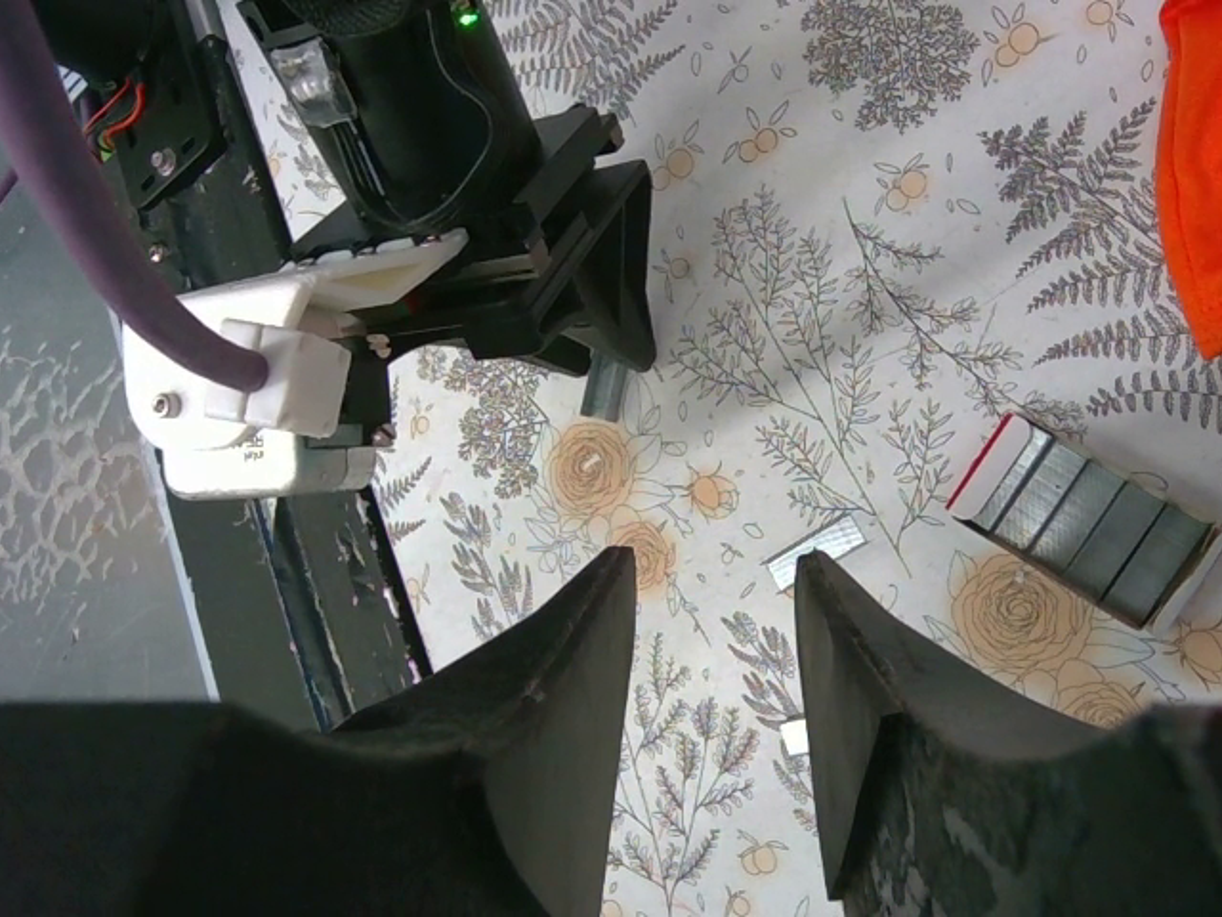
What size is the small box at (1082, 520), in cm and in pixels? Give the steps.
Real size: about 7.4 cm
Edge pixels: (979, 457), (1193, 589)
Size in the image = sqrt((1193 - 979)^2 + (589 - 457)^2) = 251 px
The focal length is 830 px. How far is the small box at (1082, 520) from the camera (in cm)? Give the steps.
Distance from the camera = focal length * real size / size in the image = 830 * 7.4 / 251 = 24.5 cm
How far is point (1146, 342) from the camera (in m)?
0.261
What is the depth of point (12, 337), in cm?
50.0
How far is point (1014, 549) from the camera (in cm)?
26.6
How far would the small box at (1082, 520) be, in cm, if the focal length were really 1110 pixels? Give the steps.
Distance from the camera = focal length * real size / size in the image = 1110 * 7.4 / 251 = 32.7 cm
